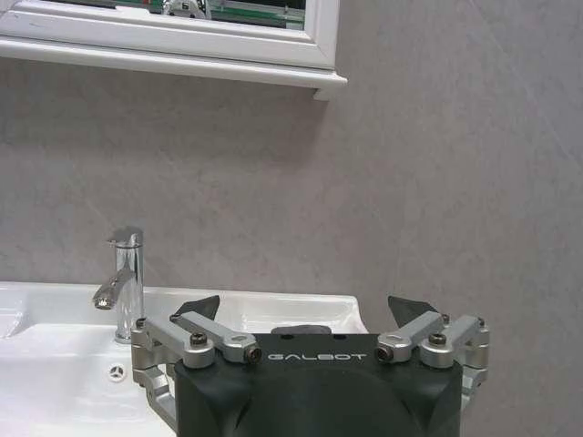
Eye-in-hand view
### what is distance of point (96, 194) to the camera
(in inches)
24.5 in

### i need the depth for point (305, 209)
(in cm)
66.4 cm

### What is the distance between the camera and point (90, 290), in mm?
626 mm

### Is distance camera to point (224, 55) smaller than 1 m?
yes

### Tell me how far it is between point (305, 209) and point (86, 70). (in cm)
44.1 cm

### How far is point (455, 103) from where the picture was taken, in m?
0.657 m

